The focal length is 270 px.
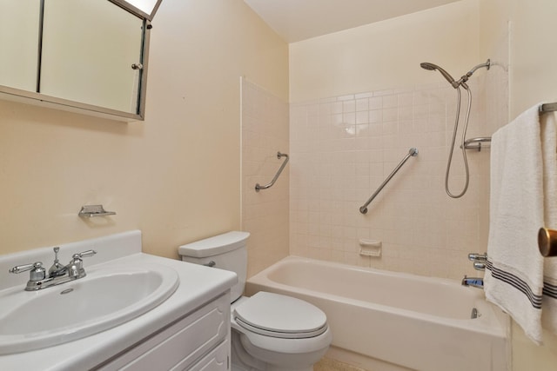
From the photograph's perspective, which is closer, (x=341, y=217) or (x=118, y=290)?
(x=118, y=290)

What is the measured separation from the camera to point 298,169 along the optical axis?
246 centimetres

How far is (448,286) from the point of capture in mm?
1839

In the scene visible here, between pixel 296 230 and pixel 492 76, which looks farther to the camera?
pixel 296 230

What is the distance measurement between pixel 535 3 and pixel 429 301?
5.77 ft

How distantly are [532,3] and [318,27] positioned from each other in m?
1.52

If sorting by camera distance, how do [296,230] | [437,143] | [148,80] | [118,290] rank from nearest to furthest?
[118,290]
[148,80]
[437,143]
[296,230]

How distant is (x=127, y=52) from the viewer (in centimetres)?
108

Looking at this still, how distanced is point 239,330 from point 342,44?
2258 millimetres

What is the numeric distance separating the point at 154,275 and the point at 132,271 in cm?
8

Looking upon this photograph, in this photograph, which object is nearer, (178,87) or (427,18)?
(178,87)

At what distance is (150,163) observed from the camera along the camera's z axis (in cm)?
123

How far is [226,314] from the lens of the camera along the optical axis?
0.92m

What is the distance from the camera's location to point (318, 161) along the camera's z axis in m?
2.37

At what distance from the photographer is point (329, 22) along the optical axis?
2119 millimetres

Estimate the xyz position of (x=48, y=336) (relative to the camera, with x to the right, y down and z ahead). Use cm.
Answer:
(-45, 30, 52)

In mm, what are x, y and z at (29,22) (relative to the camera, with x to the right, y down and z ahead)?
(-760, -499, 811)

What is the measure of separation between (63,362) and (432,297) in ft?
6.88

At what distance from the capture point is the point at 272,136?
2.22m

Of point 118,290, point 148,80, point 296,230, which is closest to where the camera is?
point 118,290

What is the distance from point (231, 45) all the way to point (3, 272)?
1.60 metres

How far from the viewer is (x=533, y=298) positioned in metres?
0.64

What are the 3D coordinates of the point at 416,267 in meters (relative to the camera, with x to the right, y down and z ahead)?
(1.05, 0.62, 2.02)
